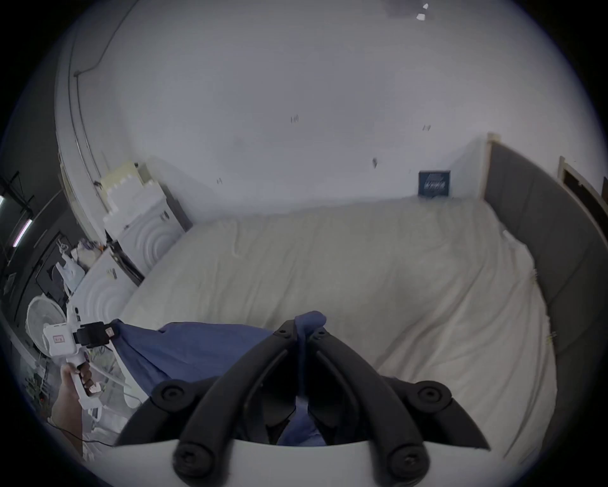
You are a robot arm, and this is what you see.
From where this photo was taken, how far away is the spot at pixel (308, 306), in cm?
Estimated at 49.1 centimetres.
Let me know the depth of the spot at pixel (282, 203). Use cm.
107.9 centimetres or so.
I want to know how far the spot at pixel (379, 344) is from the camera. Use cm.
That's 35.0 centimetres.
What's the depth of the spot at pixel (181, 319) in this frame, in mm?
Its depth is about 568 millimetres.
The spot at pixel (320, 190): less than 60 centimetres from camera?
No
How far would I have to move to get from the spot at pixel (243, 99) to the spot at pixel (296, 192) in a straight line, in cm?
Best guess: 60.9 centimetres.
